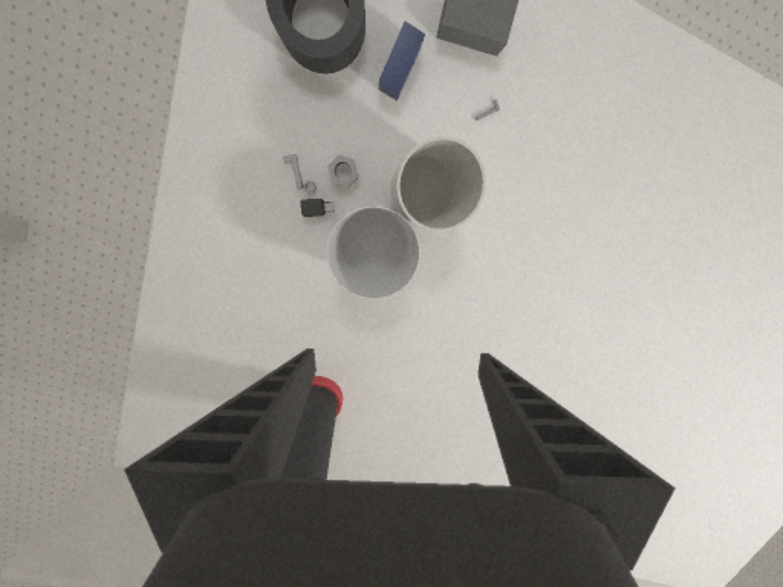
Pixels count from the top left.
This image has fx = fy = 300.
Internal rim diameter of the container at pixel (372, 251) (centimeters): 11.2
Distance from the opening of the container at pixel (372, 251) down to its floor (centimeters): 10.7
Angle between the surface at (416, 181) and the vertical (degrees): 90
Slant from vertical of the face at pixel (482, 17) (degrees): 90
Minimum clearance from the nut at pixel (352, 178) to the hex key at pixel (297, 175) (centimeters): 4.2
